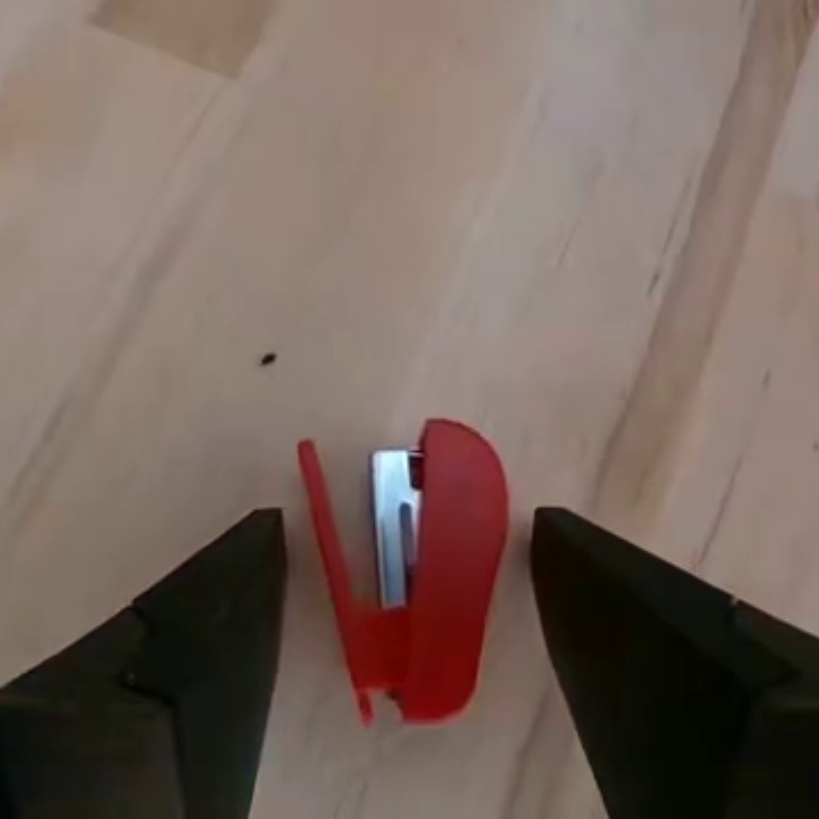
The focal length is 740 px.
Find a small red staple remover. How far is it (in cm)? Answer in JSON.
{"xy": [412, 638], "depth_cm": 10.2}
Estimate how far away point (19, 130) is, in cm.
13.5
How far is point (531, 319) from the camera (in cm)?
12.7
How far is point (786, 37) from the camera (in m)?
0.14
